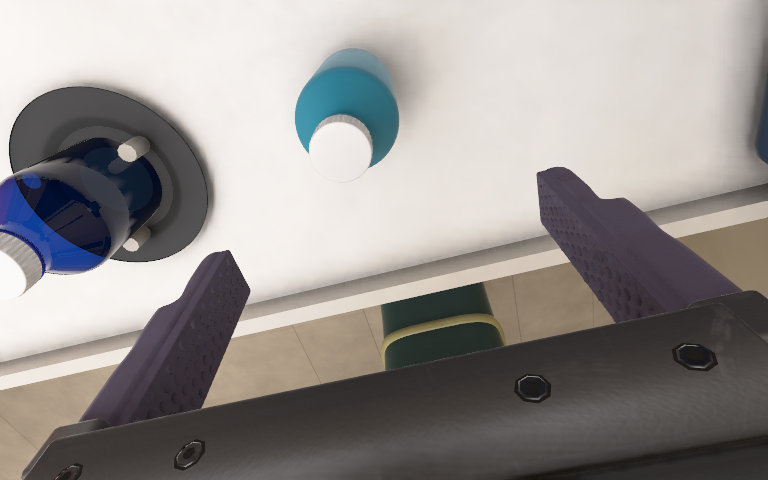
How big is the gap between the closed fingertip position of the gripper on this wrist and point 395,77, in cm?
26.5

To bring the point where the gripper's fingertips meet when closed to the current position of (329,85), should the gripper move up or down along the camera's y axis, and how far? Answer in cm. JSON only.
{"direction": "up", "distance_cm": 9.2}

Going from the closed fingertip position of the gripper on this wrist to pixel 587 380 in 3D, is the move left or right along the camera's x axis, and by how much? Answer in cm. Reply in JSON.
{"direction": "right", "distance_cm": 2.7}

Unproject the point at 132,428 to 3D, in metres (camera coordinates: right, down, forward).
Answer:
(-0.042, 0.031, 0.070)

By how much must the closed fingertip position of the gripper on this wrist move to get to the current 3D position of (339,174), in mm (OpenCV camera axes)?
(-24, -34, 77)

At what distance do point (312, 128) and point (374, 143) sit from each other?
3.9cm

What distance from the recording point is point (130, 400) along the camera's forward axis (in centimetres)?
9.7

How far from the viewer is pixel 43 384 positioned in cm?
186.4

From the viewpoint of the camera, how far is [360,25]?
35.5 centimetres

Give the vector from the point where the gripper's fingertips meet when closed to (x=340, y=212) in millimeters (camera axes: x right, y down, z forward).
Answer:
(-45, -27, 289)

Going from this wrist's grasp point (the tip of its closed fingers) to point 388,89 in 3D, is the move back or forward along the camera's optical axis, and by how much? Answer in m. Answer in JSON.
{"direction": "forward", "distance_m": 0.118}

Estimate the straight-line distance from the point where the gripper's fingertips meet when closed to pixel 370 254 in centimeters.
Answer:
31.6

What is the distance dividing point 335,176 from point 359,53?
14.9cm

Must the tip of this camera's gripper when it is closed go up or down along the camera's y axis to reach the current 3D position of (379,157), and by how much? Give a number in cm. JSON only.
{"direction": "up", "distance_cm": 5.4}

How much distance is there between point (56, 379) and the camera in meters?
1.850

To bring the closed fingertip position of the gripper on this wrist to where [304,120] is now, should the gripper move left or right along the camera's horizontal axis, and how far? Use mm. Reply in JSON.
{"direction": "left", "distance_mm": 50}

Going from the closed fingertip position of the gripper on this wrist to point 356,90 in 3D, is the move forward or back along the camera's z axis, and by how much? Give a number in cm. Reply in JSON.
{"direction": "forward", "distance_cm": 10.1}

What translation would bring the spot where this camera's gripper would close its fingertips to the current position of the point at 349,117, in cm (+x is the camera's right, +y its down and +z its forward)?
(-1.8, -6.4, 7.3)

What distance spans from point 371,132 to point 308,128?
40 millimetres

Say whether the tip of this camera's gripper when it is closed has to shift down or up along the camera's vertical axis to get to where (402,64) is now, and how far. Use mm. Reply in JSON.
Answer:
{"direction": "up", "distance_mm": 153}
